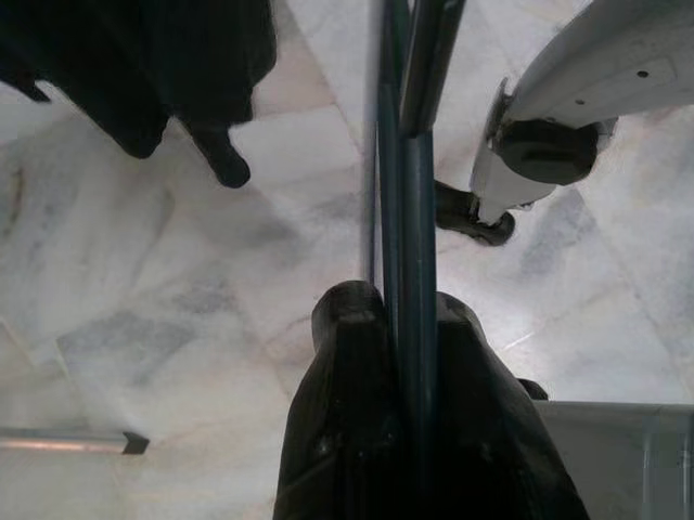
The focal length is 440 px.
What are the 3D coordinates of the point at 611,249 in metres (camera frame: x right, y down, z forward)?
(0.431, -0.022, 0.725)

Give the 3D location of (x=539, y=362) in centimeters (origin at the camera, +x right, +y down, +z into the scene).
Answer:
(29.8, 15.8, 69.5)

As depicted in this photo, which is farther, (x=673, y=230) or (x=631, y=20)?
(x=673, y=230)

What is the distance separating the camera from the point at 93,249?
69.8 centimetres

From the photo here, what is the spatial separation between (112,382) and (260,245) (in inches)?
12.18

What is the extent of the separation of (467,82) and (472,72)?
2.3 centimetres

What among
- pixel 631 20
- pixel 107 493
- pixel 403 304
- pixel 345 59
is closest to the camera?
pixel 403 304

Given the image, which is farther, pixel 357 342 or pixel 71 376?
pixel 71 376

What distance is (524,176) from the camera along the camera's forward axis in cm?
40.1

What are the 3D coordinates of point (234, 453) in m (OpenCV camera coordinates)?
(-0.177, 0.291, 0.667)

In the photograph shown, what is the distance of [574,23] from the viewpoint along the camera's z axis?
27.7 cm

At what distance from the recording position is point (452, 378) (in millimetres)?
65

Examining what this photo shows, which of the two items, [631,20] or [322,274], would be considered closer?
[631,20]

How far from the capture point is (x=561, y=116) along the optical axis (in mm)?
325

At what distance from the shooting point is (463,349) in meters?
0.068

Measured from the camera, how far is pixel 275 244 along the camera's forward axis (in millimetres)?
708

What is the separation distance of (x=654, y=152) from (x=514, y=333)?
407mm

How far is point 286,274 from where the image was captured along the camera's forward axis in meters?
0.703

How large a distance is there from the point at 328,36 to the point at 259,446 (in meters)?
0.689

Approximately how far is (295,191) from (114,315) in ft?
1.135

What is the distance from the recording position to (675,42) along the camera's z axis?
21.6 cm

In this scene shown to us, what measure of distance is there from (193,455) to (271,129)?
530 mm

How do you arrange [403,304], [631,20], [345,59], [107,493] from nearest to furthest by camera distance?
[403,304], [631,20], [107,493], [345,59]
